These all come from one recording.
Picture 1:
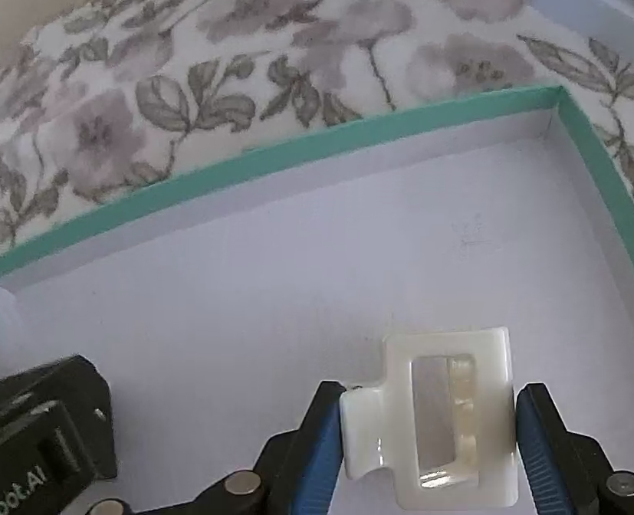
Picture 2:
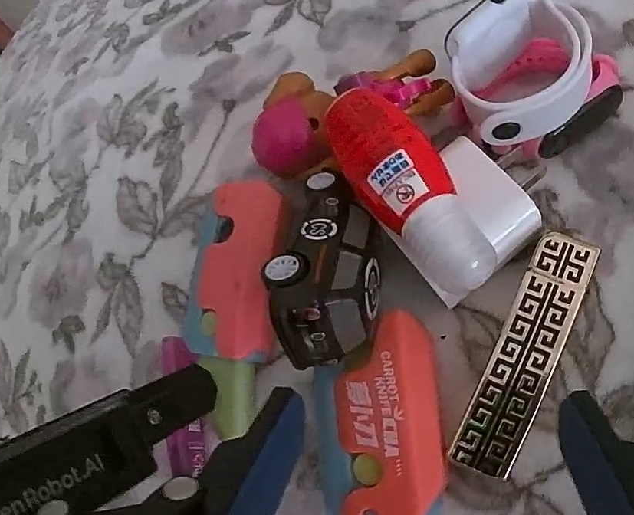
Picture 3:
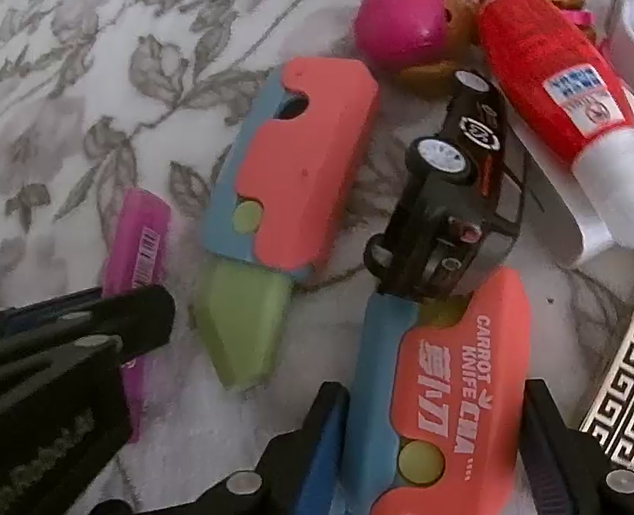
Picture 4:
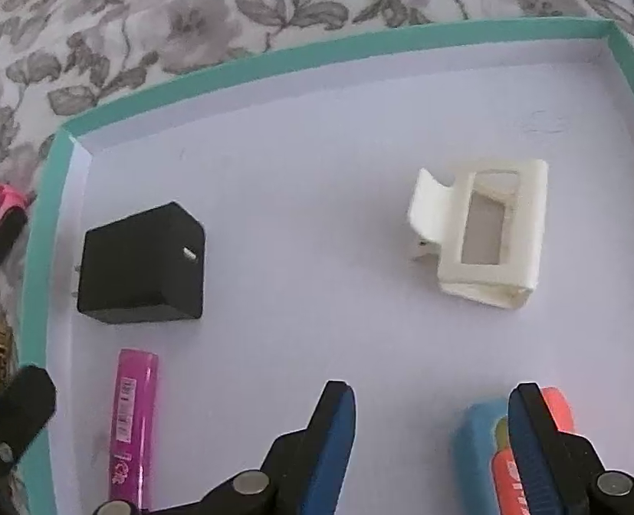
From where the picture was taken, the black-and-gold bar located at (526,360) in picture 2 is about thirteen centimetres away.
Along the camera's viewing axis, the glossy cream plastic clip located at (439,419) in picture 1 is twelve centimetres out.
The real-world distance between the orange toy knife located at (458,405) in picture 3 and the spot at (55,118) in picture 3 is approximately twenty-two centimetres.
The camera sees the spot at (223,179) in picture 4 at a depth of twenty-two centimetres.
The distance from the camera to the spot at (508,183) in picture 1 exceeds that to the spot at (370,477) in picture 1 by three centimetres.
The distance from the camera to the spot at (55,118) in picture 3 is twenty centimetres.
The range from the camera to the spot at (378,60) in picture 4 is twenty-one centimetres.
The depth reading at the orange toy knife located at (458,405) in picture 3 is ten centimetres.
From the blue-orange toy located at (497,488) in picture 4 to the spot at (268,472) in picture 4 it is eight centimetres.
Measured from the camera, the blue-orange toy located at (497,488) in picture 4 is thirteen centimetres away.
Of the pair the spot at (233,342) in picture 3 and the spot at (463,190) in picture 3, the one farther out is the spot at (233,342) in picture 3.
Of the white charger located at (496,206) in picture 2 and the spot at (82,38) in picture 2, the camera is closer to the white charger located at (496,206) in picture 2.
